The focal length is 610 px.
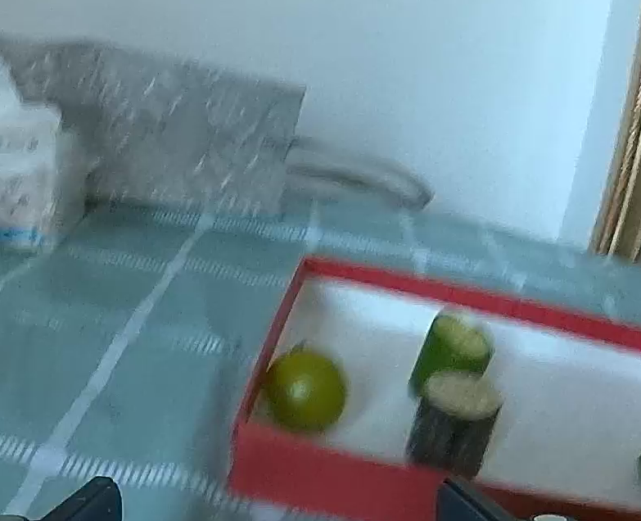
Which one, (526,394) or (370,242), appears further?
(370,242)

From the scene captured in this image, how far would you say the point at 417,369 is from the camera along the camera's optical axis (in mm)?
299

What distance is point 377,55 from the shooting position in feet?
2.575

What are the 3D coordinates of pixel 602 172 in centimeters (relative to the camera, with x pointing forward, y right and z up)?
(75.9, 37.7, 12.6)

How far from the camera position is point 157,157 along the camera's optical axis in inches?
19.83

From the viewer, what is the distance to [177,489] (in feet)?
0.692

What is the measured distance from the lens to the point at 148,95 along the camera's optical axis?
49.6 centimetres

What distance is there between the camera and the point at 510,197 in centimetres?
84.5

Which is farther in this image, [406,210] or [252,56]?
[252,56]

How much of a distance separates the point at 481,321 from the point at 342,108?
1.641 feet

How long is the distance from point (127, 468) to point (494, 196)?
72.6cm

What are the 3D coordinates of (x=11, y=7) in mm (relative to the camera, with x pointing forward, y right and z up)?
(749, -431, 378)

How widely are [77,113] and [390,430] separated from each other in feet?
1.239

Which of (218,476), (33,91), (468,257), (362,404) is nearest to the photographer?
(218,476)

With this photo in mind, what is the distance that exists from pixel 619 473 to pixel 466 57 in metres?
0.644

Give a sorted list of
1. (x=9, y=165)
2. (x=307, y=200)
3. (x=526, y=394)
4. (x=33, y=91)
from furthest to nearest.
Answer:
(x=307, y=200), (x=33, y=91), (x=9, y=165), (x=526, y=394)

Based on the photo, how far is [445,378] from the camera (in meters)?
0.254

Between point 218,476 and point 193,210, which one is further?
point 193,210

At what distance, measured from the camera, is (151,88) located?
49.6cm

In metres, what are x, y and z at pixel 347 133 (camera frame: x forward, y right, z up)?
(0.818, 0.037, 0.173)

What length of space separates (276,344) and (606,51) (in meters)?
0.723

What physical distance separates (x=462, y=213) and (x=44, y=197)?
61.1 cm

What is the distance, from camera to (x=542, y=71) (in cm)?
78.9
